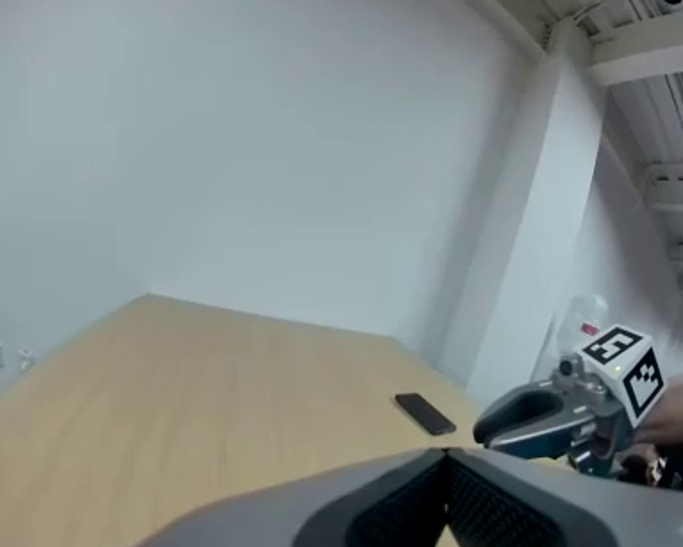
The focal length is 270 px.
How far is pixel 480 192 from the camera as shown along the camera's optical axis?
3.987 feet

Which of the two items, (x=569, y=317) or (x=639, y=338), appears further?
(x=569, y=317)

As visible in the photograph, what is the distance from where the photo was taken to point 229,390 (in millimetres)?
493

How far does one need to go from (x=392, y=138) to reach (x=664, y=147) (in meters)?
2.535

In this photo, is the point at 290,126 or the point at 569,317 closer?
the point at 290,126

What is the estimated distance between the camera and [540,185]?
1026mm

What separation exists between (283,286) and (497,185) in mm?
1132

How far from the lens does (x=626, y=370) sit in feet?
0.424

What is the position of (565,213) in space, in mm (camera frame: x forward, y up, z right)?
(1087, 369, 1121)

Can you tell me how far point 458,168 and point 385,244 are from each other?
1.683ft

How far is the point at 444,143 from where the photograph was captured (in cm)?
113.5

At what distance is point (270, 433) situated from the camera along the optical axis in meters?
0.393

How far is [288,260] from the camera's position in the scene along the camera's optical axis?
1.054 metres

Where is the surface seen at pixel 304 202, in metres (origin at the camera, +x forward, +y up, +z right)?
(1.044, 0.260, -0.139)

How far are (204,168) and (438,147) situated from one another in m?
0.929

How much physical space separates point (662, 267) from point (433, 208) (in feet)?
13.013

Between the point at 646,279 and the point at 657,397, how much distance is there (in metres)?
3.752

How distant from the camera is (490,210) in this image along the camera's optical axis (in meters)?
1.225

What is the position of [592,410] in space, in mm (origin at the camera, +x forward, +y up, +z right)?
(142, -113, 206)

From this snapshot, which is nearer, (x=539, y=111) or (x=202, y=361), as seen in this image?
(x=202, y=361)

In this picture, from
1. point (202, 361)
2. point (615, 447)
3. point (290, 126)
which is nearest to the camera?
point (615, 447)

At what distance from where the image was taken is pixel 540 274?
1088 mm

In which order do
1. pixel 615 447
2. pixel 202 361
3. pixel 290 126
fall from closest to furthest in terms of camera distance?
1. pixel 615 447
2. pixel 202 361
3. pixel 290 126
